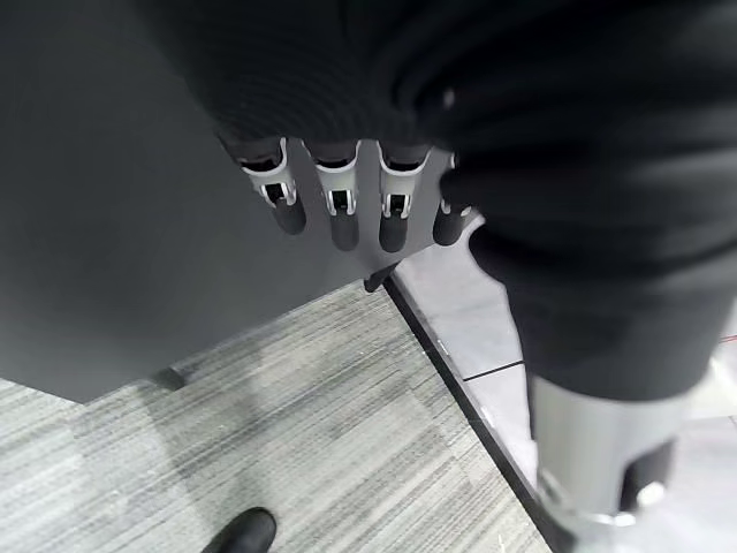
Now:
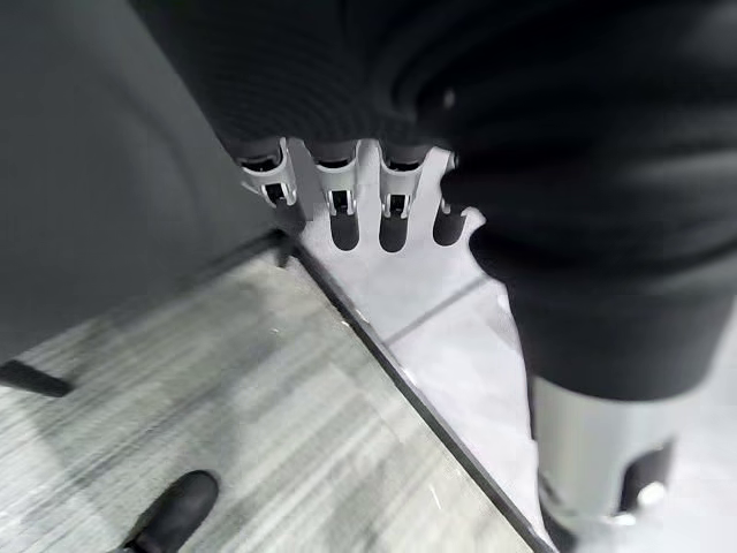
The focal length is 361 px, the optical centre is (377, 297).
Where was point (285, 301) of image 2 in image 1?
[370, 324]
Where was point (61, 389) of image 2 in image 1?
[177, 384]
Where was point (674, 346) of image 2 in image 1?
on the gripper
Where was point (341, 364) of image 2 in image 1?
[418, 393]
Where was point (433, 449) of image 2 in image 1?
[503, 496]
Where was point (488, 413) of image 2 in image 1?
hidden
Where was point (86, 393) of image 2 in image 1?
[196, 390]
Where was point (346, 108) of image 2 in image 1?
on the gripper
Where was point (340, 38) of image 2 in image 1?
on the gripper
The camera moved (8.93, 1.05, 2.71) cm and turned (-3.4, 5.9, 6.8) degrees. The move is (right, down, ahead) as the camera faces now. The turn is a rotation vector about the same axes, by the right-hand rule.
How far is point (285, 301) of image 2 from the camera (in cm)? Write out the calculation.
Same point in image 1: (370, 324)
Lens distortion: small
Corrected for the turn = (370, 324) rotated by (3.4, -5.9, -6.8) degrees = (335, 306)
Parallax in x = 335 - 285 = 50 px
Pixels from centre = 335 - 377 = -42 px
Depth = (focal length * move right - pixels from centre * move ahead) / parallax = (361 * 8.93 - (-42) * 2.71) / 50 = (3223.73 - (-113.82)) / 50 = 3337.55 / 50 = 66.8 cm
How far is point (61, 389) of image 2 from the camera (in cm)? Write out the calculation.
Same point in image 1: (177, 384)
Lens distortion: small
Corrected for the turn = (177, 384) rotated by (3.4, -5.9, -6.8) degrees = (140, 393)
Parallax in x = 140 - 61 = 79 px
Pixels from centre = 140 - 377 = -237 px
Depth = (focal length * move right - pixels from centre * move ahead) / parallax = (361 * 8.93 - (-237) * 2.71) / 79 = (3223.73 - (-642.27)) / 79 = 3866 / 79 = 48.9 cm
